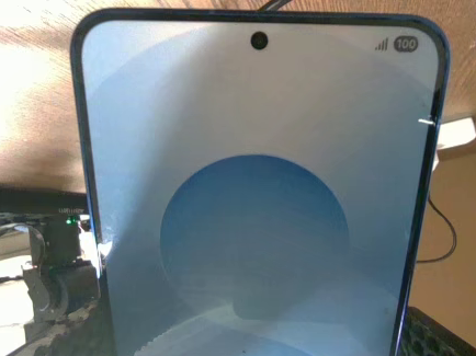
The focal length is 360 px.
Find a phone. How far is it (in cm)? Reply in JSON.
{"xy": [258, 114], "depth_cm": 7.3}
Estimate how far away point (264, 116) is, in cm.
7.3
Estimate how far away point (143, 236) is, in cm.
8.1
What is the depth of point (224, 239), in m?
0.081
